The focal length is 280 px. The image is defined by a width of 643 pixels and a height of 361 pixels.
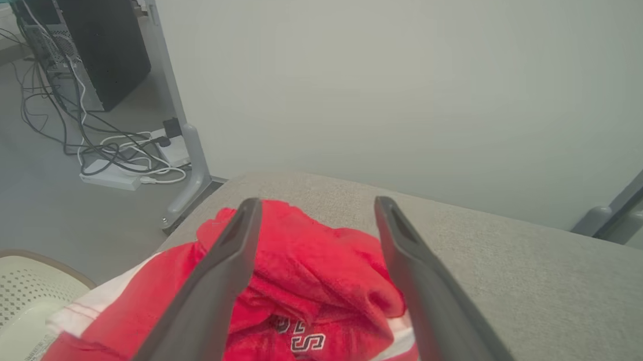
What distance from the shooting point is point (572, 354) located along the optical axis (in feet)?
0.705

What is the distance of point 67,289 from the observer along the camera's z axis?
563 mm

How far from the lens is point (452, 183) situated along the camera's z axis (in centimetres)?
61.9

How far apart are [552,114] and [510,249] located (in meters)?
0.327

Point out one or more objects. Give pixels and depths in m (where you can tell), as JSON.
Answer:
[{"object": "garment", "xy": [311, 287], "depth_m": 0.148}, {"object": "grey table leg", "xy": [190, 161]}, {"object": "power strip", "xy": [115, 178], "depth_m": 0.926}]

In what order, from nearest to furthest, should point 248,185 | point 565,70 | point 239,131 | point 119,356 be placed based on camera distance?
point 119,356, point 248,185, point 565,70, point 239,131

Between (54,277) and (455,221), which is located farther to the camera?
(54,277)

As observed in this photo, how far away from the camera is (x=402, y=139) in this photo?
589mm

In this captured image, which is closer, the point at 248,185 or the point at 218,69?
the point at 248,185

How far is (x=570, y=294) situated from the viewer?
0.856 feet

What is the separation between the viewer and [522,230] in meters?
0.333

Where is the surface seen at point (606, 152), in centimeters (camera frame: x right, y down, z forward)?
(51.9, -5.2, 49.4)

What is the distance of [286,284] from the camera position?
0.493 feet

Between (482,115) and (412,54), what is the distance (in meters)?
0.171

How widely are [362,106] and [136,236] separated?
0.696m

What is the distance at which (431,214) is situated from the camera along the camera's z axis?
0.346m

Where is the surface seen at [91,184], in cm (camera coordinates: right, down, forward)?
(-76.4, 1.5, 93.0)

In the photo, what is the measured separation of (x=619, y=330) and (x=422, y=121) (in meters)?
0.414
